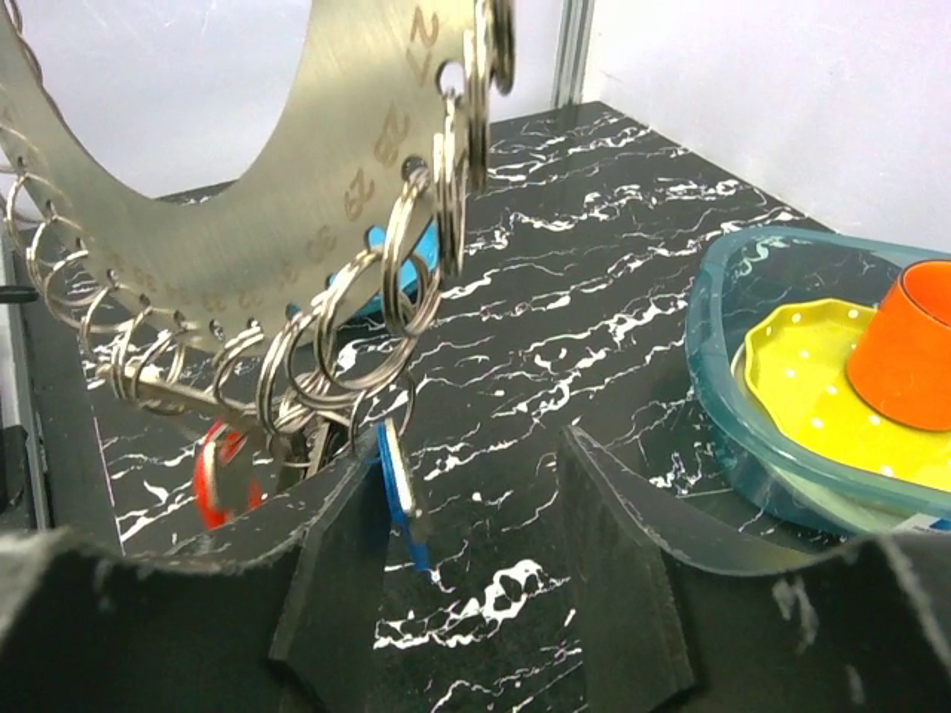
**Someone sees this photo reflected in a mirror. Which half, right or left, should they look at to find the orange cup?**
left

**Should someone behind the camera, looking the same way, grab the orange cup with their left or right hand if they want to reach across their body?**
left

